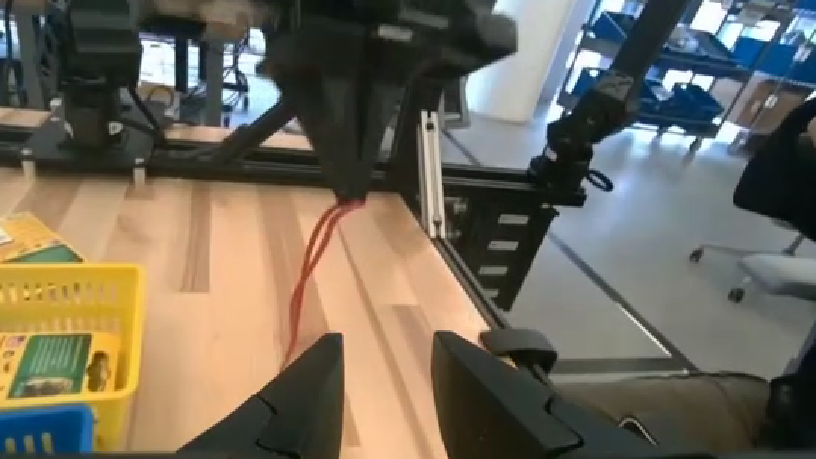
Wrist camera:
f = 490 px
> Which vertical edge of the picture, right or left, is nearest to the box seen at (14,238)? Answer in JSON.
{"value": "left"}
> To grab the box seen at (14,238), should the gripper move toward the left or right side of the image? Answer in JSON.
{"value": "left"}
